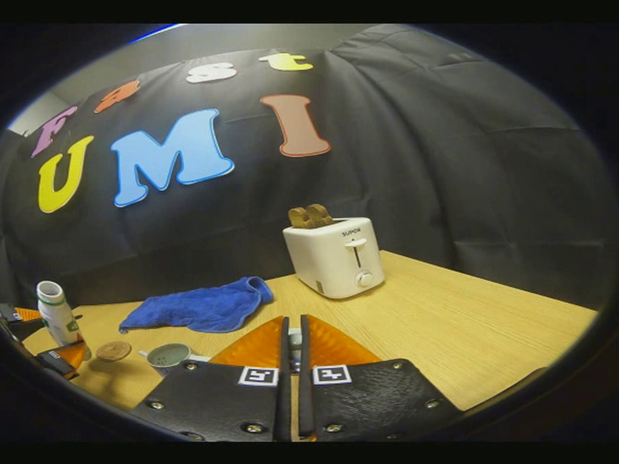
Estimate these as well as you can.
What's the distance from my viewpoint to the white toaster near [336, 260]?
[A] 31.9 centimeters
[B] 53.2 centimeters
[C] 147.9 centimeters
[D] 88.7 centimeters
A
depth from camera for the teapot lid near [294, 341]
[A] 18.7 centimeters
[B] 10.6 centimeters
B
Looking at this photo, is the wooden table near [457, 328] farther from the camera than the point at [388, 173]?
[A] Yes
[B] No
B
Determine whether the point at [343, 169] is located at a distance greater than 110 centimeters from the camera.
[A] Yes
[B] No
B
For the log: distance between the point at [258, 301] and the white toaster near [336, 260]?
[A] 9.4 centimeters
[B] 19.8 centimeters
B
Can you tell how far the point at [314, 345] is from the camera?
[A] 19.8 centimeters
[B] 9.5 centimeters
B
